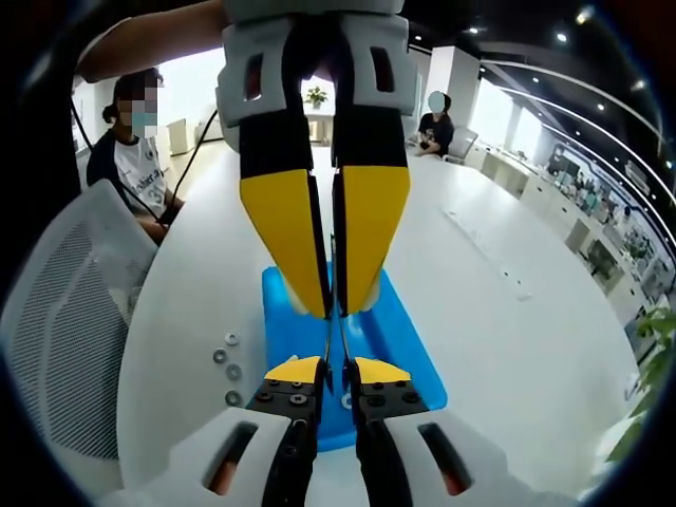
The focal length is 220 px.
**Give the depth of the surface at (304, 219) relative to the camera.**
I'd say 0.2 ft.

**Depth to the surface at (473, 134), please.**
Approximately 5.5 ft.

**Is the surface at (305, 332) farther from the camera than the surface at (518, 150), or is it the other way around?**
That's the surface at (518, 150).

**The surface at (365, 225) vs the surface at (482, 113), which is nearer the lens?**
That would be the surface at (365, 225).

**From where this photo was taken, how far away is the surface at (190, 148)?**
10.3 ft, roughly.

**Distance between the surface at (473, 134) and the surface at (305, 332) please**
roughly 7.8 ft

**Tell me how far it is between the surface at (518, 150) and the surface at (190, 148).**
Estimated: 20.5 ft.

